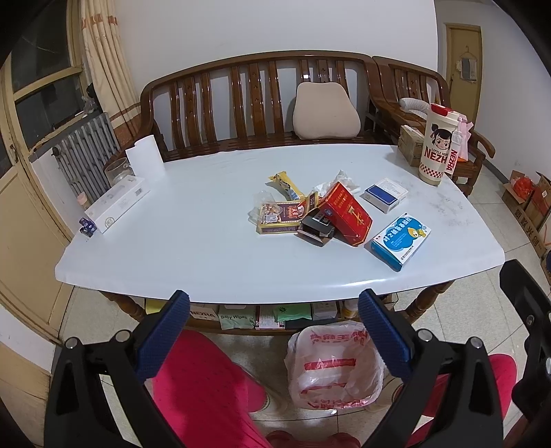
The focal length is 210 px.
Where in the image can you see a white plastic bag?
[335, 365]

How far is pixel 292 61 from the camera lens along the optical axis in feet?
3.533

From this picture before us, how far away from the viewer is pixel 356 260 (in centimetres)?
29.4

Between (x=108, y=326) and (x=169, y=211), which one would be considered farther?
(x=108, y=326)

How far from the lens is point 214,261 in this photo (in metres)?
0.322

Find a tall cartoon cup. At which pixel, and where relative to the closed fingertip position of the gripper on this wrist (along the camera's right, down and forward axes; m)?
[437, 145], offset (0.362, -0.225, 0.201)

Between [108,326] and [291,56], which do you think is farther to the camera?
[291,56]

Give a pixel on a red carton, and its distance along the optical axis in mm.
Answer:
(345, 214), 296 mm

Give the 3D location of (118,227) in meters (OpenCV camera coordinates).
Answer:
(-0.377, -0.009, 0.414)

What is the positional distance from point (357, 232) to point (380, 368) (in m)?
0.383

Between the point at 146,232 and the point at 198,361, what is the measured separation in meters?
0.280

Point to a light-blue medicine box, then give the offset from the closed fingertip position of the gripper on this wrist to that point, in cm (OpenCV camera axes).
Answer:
[401,240], offset (19.4, -2.2, 14.8)

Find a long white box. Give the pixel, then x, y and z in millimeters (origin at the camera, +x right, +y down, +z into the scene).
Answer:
[116,203], at (-397, -70, 425)

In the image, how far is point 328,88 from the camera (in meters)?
1.082

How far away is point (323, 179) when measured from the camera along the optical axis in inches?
17.83

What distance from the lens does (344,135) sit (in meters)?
1.142

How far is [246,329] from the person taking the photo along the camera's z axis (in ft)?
1.851

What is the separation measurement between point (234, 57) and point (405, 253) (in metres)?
1.502

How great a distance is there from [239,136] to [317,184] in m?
1.096

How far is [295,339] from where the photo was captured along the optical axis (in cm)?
49.1

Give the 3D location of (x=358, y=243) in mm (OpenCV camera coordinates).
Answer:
(128, 18, 302)

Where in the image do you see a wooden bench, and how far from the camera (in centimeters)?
(255, 100), 119.7 centimeters

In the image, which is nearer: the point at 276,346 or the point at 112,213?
the point at 112,213
